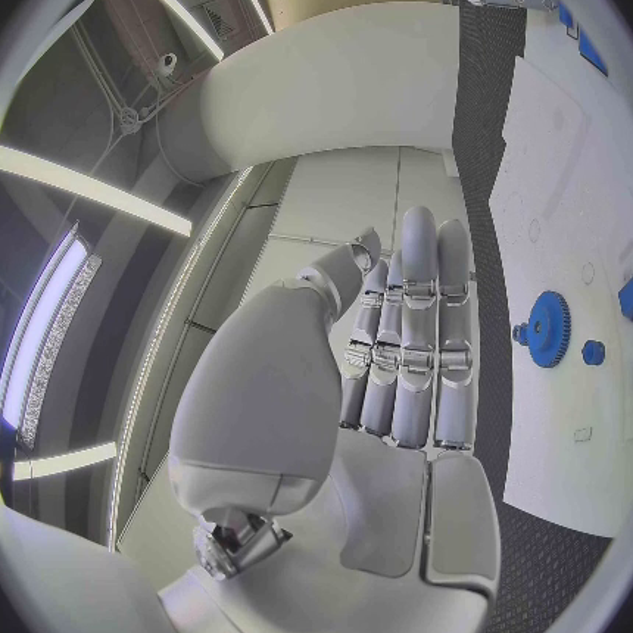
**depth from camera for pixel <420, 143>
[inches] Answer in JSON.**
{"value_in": 38.5}

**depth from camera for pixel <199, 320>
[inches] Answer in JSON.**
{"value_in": 60.9}

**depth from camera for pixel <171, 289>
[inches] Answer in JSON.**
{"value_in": 45.6}

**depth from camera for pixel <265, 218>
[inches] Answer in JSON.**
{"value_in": 67.4}

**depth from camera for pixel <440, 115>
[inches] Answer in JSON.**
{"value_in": 30.9}

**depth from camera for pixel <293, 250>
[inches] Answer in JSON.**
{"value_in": 48.6}

